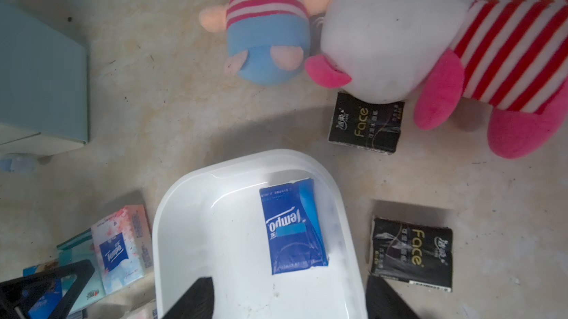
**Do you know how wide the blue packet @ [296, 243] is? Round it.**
About 5 cm

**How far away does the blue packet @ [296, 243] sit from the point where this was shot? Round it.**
About 20 cm

